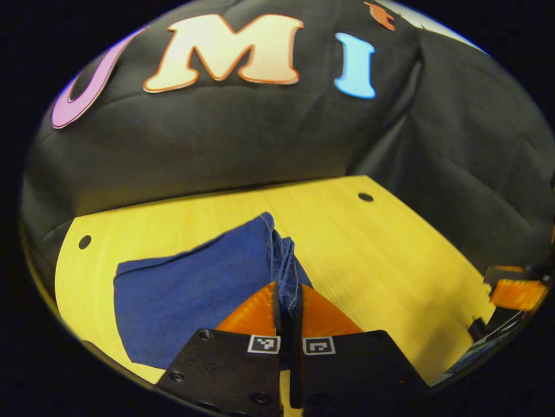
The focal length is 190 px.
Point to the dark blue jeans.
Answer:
(195,289)

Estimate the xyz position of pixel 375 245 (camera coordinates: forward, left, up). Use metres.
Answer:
(0.406, -0.242, -0.104)

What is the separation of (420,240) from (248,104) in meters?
0.61

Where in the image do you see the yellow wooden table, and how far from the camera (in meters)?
(386, 255), 0.380 meters

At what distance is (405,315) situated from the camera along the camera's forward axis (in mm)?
233

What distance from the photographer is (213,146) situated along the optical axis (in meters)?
0.38

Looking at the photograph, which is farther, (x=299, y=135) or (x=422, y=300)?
(x=299, y=135)

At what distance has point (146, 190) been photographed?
40.0cm

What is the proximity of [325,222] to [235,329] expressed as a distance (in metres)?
0.42

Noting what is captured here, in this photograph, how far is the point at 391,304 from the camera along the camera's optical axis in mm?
263

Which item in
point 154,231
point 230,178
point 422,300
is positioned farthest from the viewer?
point 230,178

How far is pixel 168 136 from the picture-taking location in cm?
32.5

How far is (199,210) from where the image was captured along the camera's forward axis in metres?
0.44

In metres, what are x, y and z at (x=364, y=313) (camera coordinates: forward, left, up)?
(0.258, -0.153, -0.215)

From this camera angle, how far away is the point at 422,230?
17.79 inches

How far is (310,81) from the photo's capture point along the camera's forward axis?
1.115 ft

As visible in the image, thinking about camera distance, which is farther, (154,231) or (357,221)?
(357,221)

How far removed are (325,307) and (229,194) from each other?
46.1 centimetres

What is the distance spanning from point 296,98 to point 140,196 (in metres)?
0.49
